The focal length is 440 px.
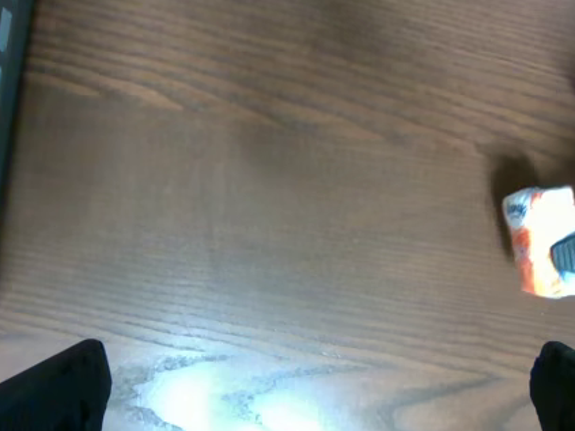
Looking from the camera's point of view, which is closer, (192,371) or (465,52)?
(192,371)

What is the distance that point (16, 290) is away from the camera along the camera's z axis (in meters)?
0.33

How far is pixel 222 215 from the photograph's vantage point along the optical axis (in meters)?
0.35

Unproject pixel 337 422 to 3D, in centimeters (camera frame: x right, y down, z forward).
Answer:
(4.0, 16.2, 34.5)

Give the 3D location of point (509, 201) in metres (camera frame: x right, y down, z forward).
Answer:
(0.171, -0.010, 0.328)

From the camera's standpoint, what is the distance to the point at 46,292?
1.100 ft

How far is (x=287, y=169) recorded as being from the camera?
35.0 cm

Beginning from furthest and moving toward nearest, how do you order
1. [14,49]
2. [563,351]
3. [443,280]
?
[443,280]
[14,49]
[563,351]

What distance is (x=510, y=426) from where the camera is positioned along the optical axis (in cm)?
35.3

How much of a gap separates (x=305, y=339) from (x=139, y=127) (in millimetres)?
207

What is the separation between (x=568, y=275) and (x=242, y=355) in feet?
0.80

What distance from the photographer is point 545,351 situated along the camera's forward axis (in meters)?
0.09

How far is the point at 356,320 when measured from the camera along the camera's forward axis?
34.9 centimetres

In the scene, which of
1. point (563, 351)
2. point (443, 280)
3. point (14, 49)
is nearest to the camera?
point (563, 351)

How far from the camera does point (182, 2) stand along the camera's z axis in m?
0.35

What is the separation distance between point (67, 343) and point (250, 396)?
0.460 feet

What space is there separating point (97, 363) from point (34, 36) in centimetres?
33.2

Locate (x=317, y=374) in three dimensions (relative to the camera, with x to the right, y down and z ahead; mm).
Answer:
(24, 124, 345)

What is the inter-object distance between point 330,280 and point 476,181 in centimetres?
14.8

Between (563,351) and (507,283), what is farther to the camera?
(507,283)

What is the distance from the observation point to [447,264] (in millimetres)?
356

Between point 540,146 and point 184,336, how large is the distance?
1.096 ft

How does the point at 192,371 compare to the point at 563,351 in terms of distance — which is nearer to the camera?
the point at 563,351
